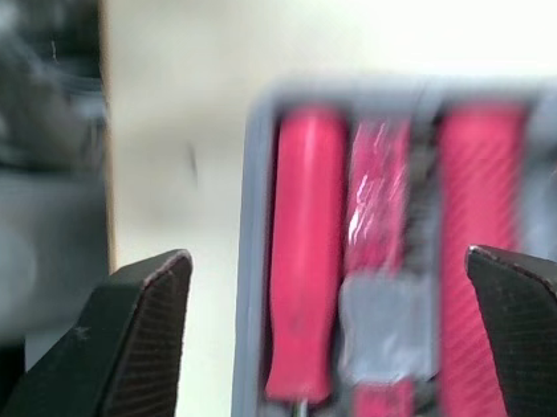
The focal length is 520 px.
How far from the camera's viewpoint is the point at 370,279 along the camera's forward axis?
0.165 metres

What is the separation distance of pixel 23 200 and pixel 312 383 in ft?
0.721

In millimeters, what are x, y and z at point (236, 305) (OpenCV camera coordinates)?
(-14, 33, 176)

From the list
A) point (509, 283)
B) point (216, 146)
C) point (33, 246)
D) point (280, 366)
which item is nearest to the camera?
point (509, 283)

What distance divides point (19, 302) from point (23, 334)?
0.021m

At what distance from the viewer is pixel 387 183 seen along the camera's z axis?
16.9cm

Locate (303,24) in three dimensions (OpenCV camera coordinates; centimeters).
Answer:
(0.9, -6.9, 19.6)

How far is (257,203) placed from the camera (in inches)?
6.96

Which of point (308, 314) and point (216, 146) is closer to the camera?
point (308, 314)

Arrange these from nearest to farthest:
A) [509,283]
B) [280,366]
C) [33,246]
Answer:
[509,283]
[280,366]
[33,246]

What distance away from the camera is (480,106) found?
0.167m

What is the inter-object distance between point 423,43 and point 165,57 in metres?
0.100

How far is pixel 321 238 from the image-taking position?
6.58 inches

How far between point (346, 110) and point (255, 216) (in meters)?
0.047

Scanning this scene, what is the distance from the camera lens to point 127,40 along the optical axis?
21.4 centimetres

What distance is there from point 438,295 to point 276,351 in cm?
5.5

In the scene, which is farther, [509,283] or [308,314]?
[308,314]

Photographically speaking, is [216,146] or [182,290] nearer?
[182,290]

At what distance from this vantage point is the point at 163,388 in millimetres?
78

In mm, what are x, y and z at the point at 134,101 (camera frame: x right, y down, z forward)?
(-58, -43, 210)

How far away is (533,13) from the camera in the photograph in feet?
0.578

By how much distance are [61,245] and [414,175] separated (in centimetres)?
22.0

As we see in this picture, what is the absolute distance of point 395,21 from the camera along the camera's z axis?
18.7 centimetres
